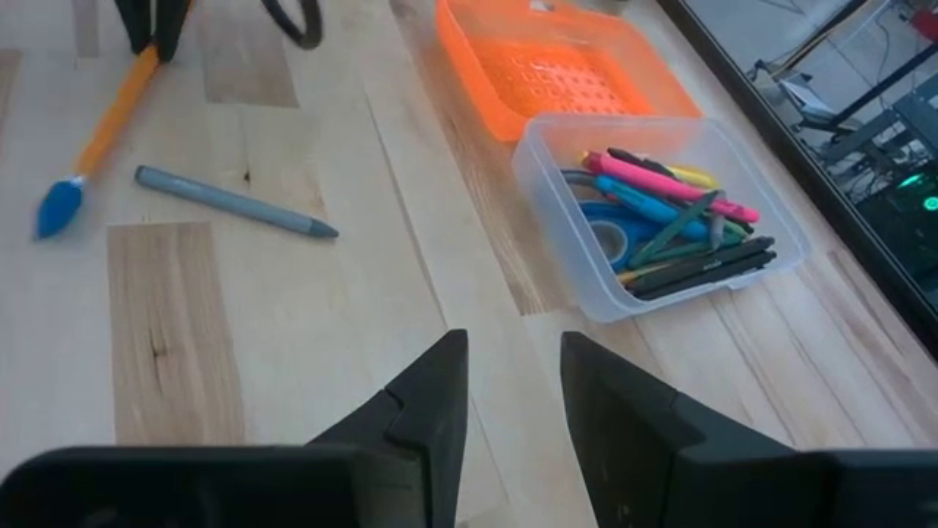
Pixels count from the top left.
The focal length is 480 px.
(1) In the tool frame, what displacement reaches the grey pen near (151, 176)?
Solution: 5.9 in to the left / 0.8 in up / 4.3 in forward.
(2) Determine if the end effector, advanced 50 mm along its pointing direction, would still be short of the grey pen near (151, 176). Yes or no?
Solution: Yes.
